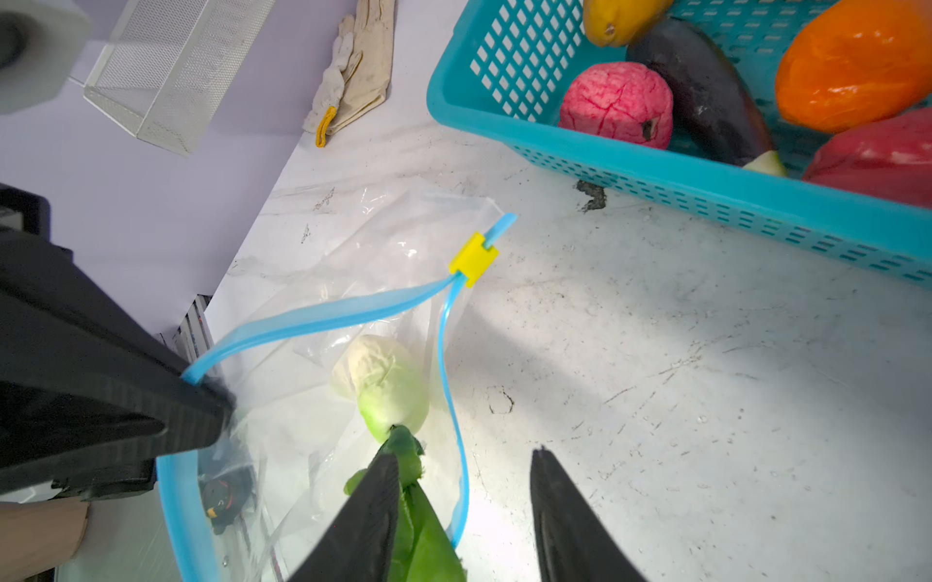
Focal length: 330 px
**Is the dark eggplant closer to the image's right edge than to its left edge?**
yes

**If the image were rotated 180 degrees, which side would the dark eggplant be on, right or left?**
left

